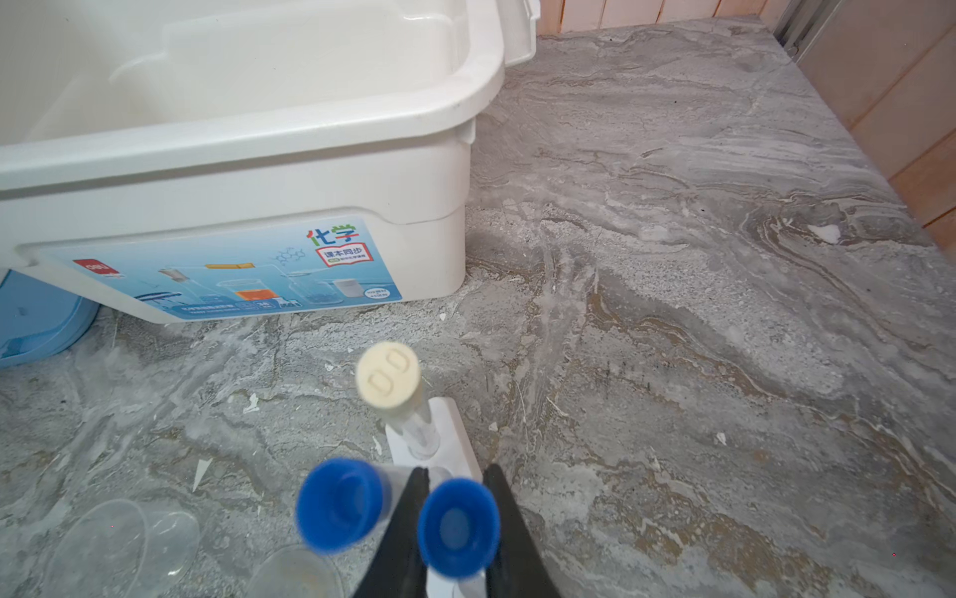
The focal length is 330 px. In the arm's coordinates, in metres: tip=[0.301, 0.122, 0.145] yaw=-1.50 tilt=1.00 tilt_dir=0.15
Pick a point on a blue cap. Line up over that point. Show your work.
Blue cap: at (459, 524)
Spot straight below the gripper: (478, 493)
Error right in the picture ≈ 0.005 m (measured in the arm's xy plane; from this camera angle, the point appears left of the landing spot)
Error up in the picture ≈ -0.008 m
Picture right, in the arm's axes = (cos(yaw), sin(yaw)) = (cos(-1.50), sin(-1.50)) = (0.071, -0.997)
Picture up, in the arm's axes = (-sin(yaw), cos(yaw)) = (0.997, 0.071)
Move = error right * picture right + error up * picture up = 0.005 * (0.071, -0.997) + (-0.008) * (0.997, 0.071) = (-0.008, -0.006) m
Target = tip + move = (0.301, 0.122) + (-0.008, -0.006) = (0.293, 0.116) m
Distance to move = sqrt((-0.008)^2 + (-0.006)^2) = 0.010 m
Lined up before moving (within 0.02 m)? 0.010 < 0.02, so yes
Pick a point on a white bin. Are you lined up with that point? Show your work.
White bin: at (237, 146)
Spot straight below the gripper: (478, 493)
Error right in the picture ≈ -0.069 m
Error up in the picture ≈ 0.096 m
Picture right, in the arm's axes = (cos(yaw), sin(yaw)) = (cos(-1.50), sin(-1.50)) = (0.071, -0.997)
Picture up, in the arm's axes = (-sin(yaw), cos(yaw)) = (0.997, 0.071)
Move = error right * picture right + error up * picture up = -0.069 * (0.071, -0.997) + 0.096 * (0.997, 0.071) = (0.091, 0.076) m
Target = tip + move = (0.301, 0.122) + (0.091, 0.076) = (0.392, 0.198) m
Distance to move = sqrt(0.091^2 + 0.076^2) = 0.119 m
Lined up (within 0.02 m)? 0.119 >= 0.02, so no
